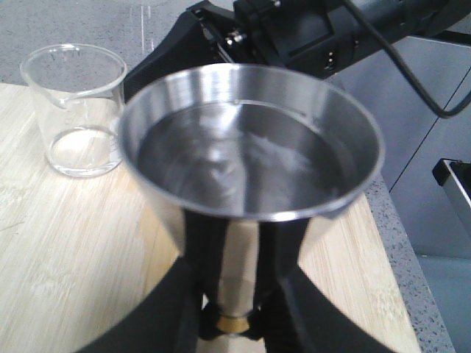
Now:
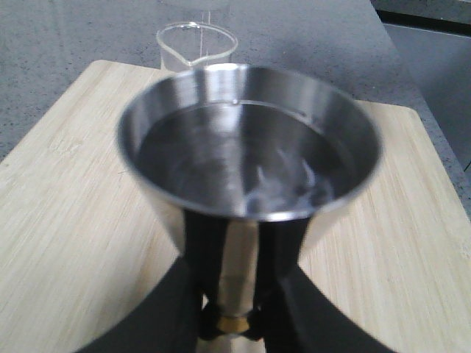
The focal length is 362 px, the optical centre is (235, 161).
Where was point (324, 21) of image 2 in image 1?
hidden
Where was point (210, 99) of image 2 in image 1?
moved
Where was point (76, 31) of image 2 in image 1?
out of view
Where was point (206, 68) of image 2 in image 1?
moved
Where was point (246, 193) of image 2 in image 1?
moved
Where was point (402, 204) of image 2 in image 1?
[318, 248]
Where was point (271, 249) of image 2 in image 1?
on the gripper
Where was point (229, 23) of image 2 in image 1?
[152, 28]
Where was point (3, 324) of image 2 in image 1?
out of view
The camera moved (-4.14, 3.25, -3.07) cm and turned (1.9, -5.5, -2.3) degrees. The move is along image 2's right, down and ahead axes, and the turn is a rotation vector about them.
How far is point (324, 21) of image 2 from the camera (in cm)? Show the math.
Same point in image 1: hidden, so can't triangulate
Depth ≈ 51.6 cm
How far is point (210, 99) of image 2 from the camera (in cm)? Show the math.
Same point in image 1: it moved, so can't triangulate
Depth ≈ 10.2 cm
